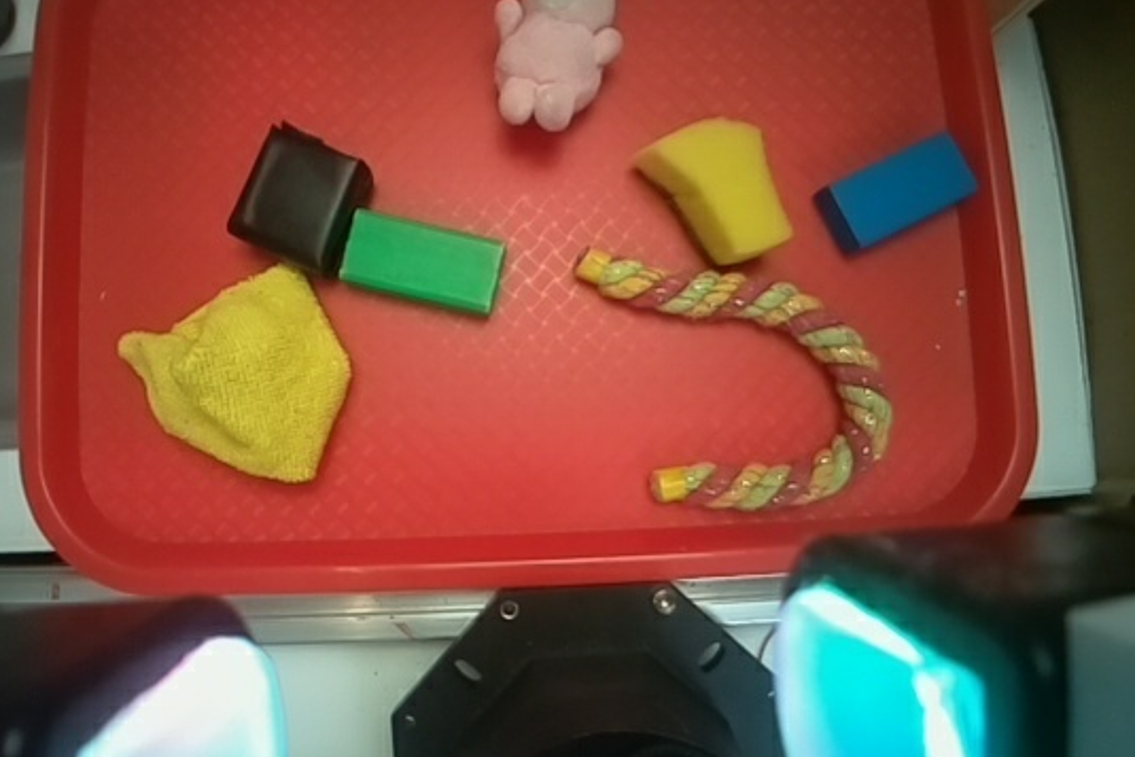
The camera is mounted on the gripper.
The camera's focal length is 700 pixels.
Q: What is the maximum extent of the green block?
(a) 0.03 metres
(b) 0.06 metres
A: (b)
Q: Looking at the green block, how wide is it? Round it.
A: 0.03 metres.
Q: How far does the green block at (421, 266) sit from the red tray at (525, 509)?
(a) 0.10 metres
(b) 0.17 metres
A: (a)
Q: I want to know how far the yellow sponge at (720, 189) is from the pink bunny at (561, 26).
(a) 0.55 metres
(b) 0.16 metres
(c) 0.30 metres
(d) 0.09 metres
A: (d)
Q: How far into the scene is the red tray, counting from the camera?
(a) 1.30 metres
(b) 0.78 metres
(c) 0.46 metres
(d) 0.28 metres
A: (d)
